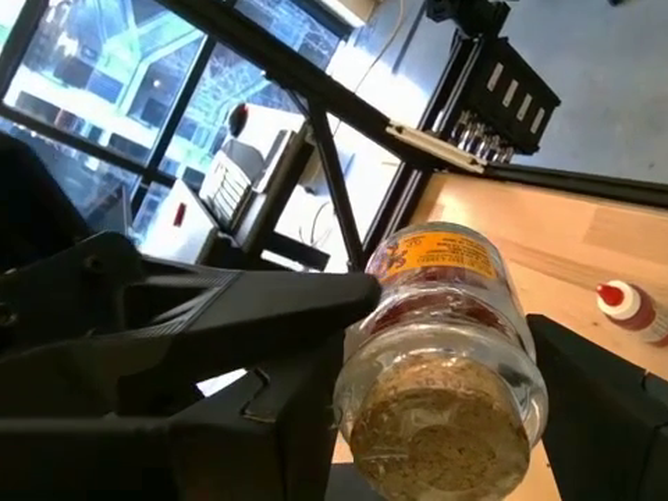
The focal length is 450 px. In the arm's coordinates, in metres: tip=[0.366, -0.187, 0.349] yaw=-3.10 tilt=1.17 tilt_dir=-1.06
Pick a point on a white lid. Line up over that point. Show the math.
White lid: pixel (619, 312)
Going straight down, the gripper lands at: (432, 333)
Offset right in the picture ≈ -0.038 m, ignoring height (the point only appears right of the landing spot because of the viewpoint)
Offset up in the picture ≈ 0.114 m
Picture right, in the arm's axes = (cos(yaw), sin(yaw)) = (cos(-3.10), sin(-3.10)) = (-0.999, -0.042)
Picture up, in the arm's axes = (-sin(yaw), cos(yaw)) = (0.042, -0.999)
Move = offset right × picture right + offset up × picture up = -0.038 × (-0.999, -0.042) + 0.114 × (0.042, -0.999) = (0.043, -0.112) m
Target = tip + move = (0.366, -0.187) + (0.043, -0.112) = (0.409, -0.299) m
Distance to move = √(0.043² + (-0.112)²) = 0.120 m
Lined up already (within 0.02 m)? 0.120 ≥ 0.02, so no
